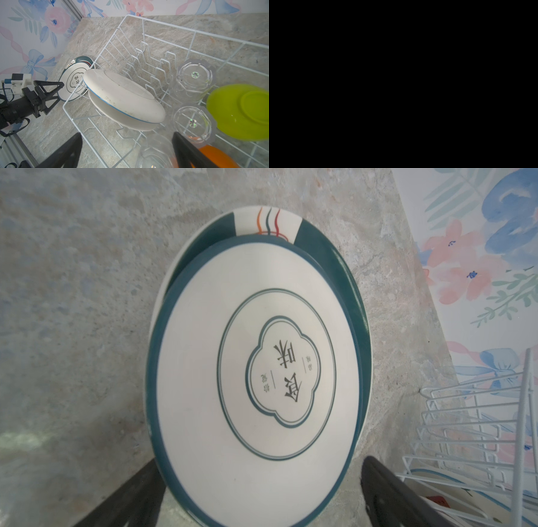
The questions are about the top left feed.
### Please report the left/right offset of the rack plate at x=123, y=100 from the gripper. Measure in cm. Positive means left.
0.3

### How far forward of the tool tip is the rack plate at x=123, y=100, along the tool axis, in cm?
5.4

